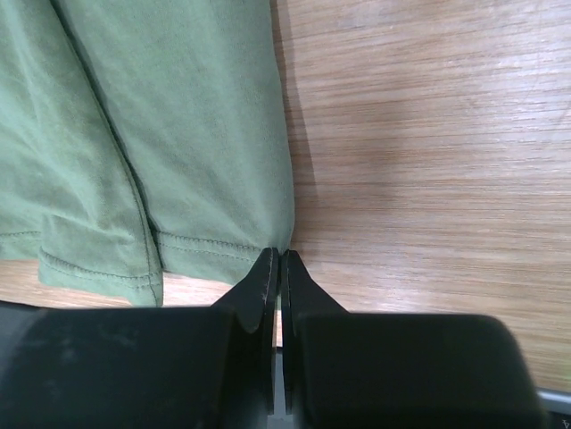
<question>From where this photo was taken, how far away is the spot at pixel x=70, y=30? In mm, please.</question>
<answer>That's 135 mm.</answer>
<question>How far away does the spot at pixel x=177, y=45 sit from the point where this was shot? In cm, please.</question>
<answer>About 12 cm.</answer>
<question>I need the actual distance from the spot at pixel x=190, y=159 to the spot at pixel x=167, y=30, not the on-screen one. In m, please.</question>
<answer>About 0.05 m apart.</answer>
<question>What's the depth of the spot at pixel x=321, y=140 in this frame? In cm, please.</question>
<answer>Somewhere near 13 cm.</answer>
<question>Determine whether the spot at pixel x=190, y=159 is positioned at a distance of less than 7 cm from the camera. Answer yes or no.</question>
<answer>no</answer>
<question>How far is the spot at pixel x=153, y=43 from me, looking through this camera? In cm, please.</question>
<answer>Roughly 13 cm.</answer>
